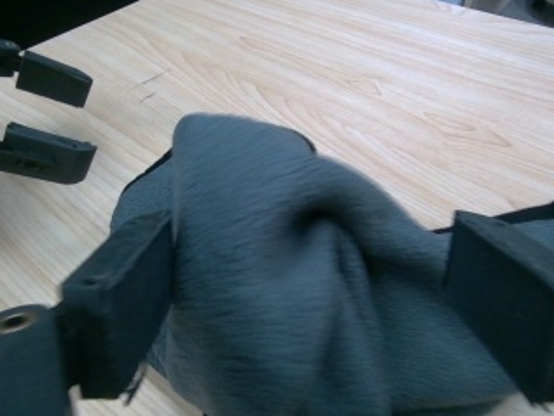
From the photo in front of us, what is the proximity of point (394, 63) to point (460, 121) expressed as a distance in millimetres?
87

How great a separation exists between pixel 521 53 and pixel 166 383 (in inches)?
14.70

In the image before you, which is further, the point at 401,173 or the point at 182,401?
the point at 401,173

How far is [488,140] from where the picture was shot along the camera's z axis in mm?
258

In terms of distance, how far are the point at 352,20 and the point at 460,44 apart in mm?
107

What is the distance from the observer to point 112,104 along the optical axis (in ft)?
1.006

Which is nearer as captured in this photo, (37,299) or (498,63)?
(37,299)

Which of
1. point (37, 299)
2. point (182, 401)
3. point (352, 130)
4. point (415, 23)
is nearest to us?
point (182, 401)

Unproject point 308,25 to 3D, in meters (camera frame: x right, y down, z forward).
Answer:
(0.031, -0.182, 0.377)

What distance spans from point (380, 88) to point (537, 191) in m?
0.136

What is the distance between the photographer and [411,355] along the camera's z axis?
0.400ft

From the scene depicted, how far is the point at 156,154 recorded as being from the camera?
0.866ft

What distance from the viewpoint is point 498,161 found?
245 mm

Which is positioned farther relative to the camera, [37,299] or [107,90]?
[107,90]

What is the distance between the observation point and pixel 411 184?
23.5 centimetres

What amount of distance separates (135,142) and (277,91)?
0.384 feet

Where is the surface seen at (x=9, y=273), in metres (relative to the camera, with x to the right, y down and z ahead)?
(-0.147, 0.036, 0.207)

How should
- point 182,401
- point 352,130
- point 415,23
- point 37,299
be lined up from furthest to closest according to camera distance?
point 415,23 → point 352,130 → point 37,299 → point 182,401

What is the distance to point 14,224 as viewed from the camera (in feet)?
0.755

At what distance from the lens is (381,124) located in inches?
10.78

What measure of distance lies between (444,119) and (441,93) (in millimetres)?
33

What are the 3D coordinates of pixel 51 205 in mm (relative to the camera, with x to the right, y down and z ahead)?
(-142, -2, 238)

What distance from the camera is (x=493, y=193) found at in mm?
228
